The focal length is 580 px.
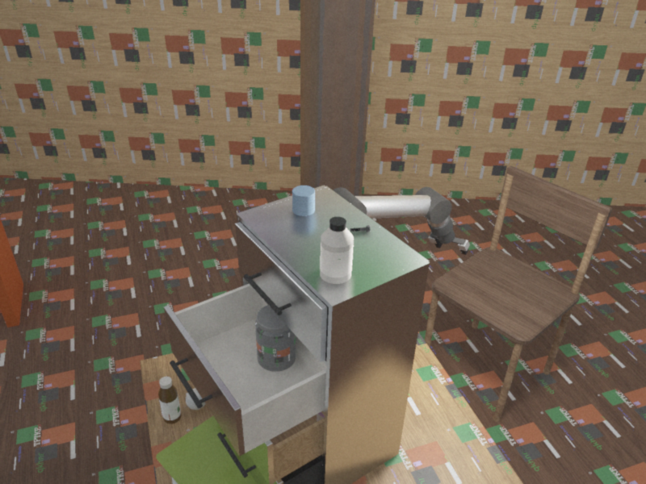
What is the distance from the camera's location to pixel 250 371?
1282 mm

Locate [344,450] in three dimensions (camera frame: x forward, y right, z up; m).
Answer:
(1.304, 0.048, -0.468)

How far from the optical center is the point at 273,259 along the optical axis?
1148 millimetres

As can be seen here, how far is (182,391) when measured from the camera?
162.9cm

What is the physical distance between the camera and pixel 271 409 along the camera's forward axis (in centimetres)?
109.7

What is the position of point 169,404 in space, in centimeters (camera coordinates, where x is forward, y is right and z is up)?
(149.6, -39.6, -41.9)

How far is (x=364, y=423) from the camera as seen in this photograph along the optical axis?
1298mm

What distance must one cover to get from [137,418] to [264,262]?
4.707 ft

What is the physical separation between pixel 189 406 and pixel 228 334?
31.3cm

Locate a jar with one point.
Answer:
(274, 341)

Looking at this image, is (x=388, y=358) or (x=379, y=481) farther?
(x=379, y=481)

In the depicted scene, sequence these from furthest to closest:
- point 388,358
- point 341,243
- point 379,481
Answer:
1. point 379,481
2. point 388,358
3. point 341,243

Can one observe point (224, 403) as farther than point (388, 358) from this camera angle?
No

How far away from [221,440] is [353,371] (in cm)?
44.6

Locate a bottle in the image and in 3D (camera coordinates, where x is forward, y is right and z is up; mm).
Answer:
(336, 252), at (1028, 24, -18)

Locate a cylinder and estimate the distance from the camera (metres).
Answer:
(303, 200), 1.233 metres

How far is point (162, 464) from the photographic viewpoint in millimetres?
1440

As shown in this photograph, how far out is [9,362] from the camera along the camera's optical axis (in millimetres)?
2524

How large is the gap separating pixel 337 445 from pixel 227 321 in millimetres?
378

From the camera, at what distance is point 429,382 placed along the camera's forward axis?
1676mm
